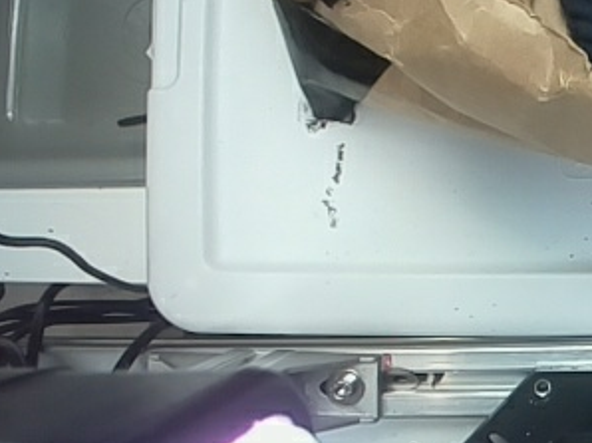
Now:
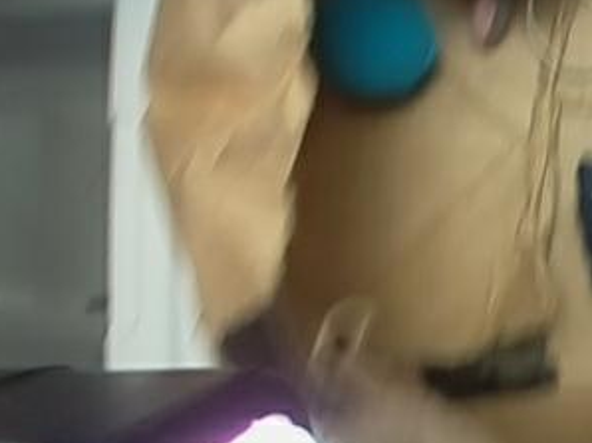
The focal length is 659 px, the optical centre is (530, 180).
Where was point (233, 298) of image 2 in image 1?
out of view
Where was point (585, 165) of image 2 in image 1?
out of view
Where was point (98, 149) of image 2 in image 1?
out of view
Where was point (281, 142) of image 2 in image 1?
out of view
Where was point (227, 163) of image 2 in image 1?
out of view
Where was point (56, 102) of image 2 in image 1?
out of view
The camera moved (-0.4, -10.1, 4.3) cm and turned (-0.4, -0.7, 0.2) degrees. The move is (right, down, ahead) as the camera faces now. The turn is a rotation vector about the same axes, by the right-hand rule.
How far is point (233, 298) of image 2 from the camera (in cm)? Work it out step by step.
Match in image 1: out of view, so can't triangulate
Estimated depth ~ 12.6 cm
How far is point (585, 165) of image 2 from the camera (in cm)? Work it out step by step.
Match in image 1: out of view, so can't triangulate
Estimated depth ~ 23.9 cm
